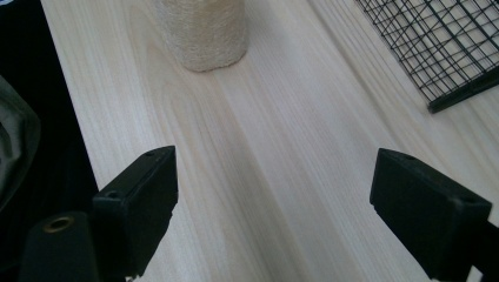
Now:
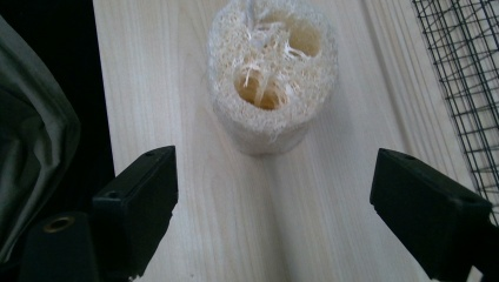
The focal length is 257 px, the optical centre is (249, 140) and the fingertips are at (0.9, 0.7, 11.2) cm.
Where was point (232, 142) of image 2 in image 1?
[184, 64]
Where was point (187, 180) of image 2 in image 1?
[148, 106]
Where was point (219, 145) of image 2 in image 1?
[173, 71]
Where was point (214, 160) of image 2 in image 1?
[170, 84]
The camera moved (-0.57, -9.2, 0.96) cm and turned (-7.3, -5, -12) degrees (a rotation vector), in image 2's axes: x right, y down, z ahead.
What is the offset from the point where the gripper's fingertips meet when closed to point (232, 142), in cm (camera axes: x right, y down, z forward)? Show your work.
Same point in image 1: (184, 64)
Lens distortion: small
Corrected for the turn = (184, 64) rotated by (7.3, 5, 12) degrees = (226, 18)
Parallax in y = 18 - 142 = -124 px
Pixels from centre = 18 - 140 = -122 px
Depth = (focal length * move down - pixels from centre * move ahead) / parallax = (257 * (-9.2) - (-122) * 0.96) / (-124) = (-2364.4 - (-117.12)) / (-124) = -2247.28 / (-124) = 18.1 cm
Right of the camera = (x - centre x) * depth / focal length = (232 - 249) * 18.1 / 257 = -1.2 cm
Down from the camera = (y - centre y) * depth / focal length = (142 - 140) * 18.1 / 257 = 0.1 cm
Offset = (right, down, depth) - fingertips = (-1.2, 0.1, 18.1) - (0.9, 0.7, 11.2) = (-2.1, -0.6, 6.9) cm
Would closing now pinch that exact spot? no
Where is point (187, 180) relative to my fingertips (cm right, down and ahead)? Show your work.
Same point in image 1: (148, 106)
Lens distortion: small
Corrected for the turn = (148, 106) rotated by (7.3, 5, 12) degrees = (183, 55)
Parallax in y = 55 - 180 = -125 px
Pixels from centre = 55 - 140 = -85 px
Depth = (focal length * move down - pixels from centre * move ahead) / parallax = (257 * (-9.2) - (-85) * 0.96) / (-125) = (-2364.4 - (-81.6)) / (-125) = -2282.8 / (-125) = 18.3 cm
Right of the camera = (x - centre x) * depth / focal length = (187 - 249) * 18.3 / 257 = -4.4 cm
Down from the camera = (y - centre y) * depth / focal length = (180 - 140) * 18.3 / 257 = 2.8 cm
Offset = (right, down, depth) - fingertips = (-4.4, 2.8, 18.3) - (0.9, 0.7, 11.2) = (-5.3, 2.1, 7.1) cm
Would closing now pinch that exact spot? no
